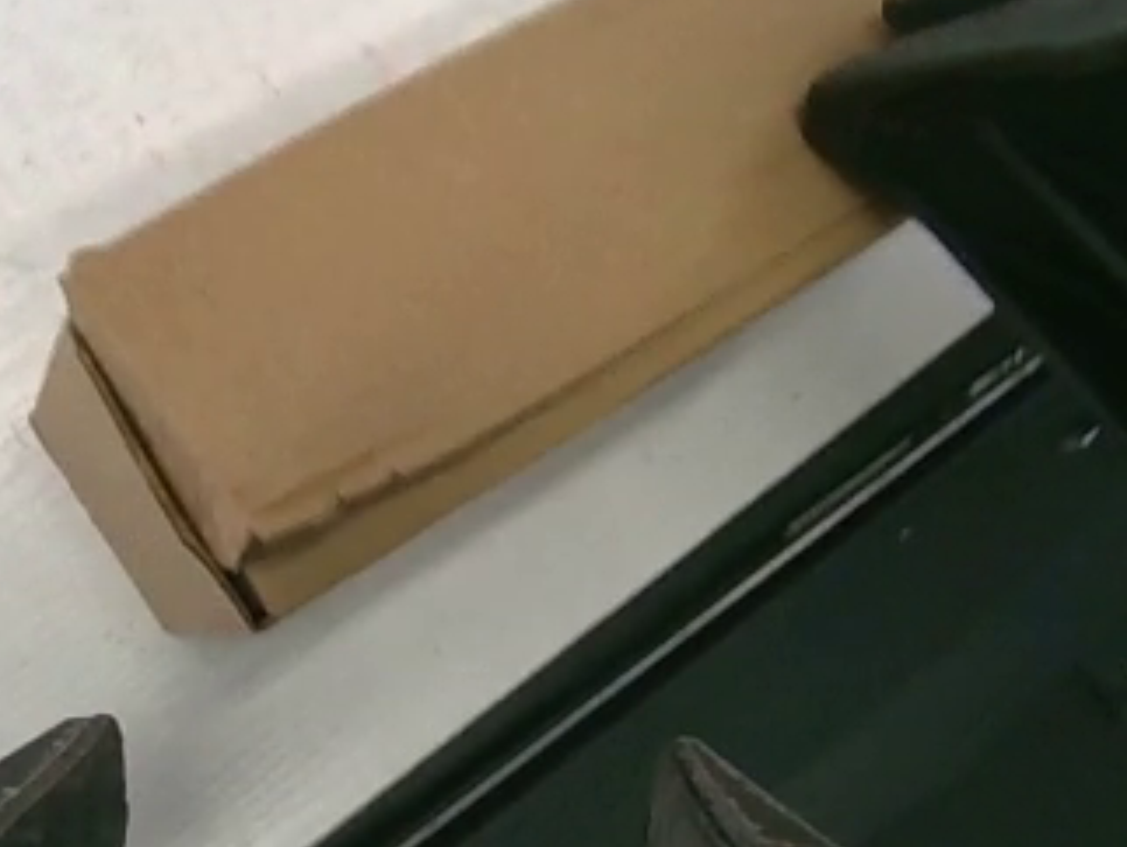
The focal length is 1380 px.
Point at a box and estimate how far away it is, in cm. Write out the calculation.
Pixel: (383, 316)
Endpoints: (471, 47), (649, 380)
Apparent span = sqrt((649 - 471)**2 + (380 - 47)**2) = 378 px
Actual span ~ 5.5 cm
Depth = focal length * actual span / apparent span = 1380 * 5.5 / 378 = 20.1 cm
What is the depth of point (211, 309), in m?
0.18
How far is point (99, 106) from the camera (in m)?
0.27
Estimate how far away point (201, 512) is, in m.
0.18
